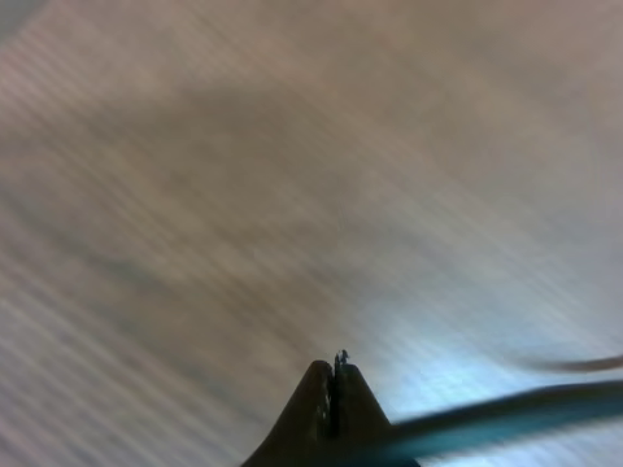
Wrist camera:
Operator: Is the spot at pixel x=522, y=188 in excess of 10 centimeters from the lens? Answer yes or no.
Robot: yes
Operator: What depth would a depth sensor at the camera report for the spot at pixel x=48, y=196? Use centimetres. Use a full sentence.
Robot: The depth of the spot at pixel x=48, y=196 is 14.7 centimeters.
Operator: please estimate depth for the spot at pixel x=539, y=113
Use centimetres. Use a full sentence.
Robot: Seen from the camera, the spot at pixel x=539, y=113 lies at a depth of 15.3 centimeters.
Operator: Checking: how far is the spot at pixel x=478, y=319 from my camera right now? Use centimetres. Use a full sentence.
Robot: Along the camera's viewing axis, the spot at pixel x=478, y=319 is 14.2 centimeters out.
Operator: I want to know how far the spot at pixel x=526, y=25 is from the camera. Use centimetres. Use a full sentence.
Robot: The camera sees the spot at pixel x=526, y=25 at a depth of 15.8 centimeters.
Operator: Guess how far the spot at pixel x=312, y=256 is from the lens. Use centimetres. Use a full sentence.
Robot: The depth at the spot at pixel x=312, y=256 is 14.5 centimeters.
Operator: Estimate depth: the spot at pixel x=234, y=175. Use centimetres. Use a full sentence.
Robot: Along the camera's viewing axis, the spot at pixel x=234, y=175 is 14.9 centimeters out.
